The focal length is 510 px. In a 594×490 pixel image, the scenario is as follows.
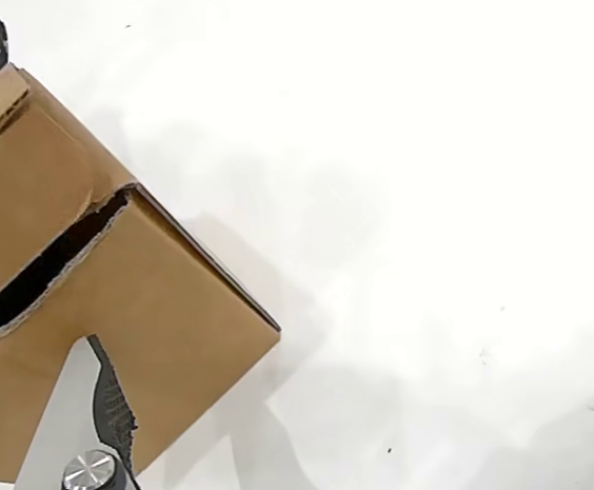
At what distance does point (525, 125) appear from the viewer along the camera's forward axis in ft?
0.588

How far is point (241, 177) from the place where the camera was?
22.1cm

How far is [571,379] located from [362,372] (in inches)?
2.44

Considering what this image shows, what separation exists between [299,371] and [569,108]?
13.2 centimetres

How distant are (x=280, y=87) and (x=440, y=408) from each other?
16.2cm

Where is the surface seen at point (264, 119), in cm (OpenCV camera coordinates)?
(-1.8, -5.2, 23.4)

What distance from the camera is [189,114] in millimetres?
257

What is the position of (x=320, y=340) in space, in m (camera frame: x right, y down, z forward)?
(0.004, 0.034, 0.167)

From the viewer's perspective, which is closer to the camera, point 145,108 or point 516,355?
point 516,355

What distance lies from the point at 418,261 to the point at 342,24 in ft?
0.437

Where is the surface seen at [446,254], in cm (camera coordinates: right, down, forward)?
(4.5, 0.5, 16.5)

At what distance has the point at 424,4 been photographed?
23.2 cm

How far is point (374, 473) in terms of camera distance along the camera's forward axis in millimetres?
138

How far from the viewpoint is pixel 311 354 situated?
16.6 cm

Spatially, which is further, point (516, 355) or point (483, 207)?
point (483, 207)

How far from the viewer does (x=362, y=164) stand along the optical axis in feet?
0.653

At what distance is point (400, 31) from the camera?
0.229m

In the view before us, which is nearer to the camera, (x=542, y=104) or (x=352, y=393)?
(x=352, y=393)

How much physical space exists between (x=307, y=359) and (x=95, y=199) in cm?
8.2

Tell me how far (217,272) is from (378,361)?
56mm

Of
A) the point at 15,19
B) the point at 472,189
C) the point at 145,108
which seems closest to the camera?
the point at 472,189

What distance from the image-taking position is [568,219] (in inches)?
6.08

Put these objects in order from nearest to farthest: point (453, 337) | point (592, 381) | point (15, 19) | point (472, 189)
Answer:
point (592, 381), point (453, 337), point (472, 189), point (15, 19)
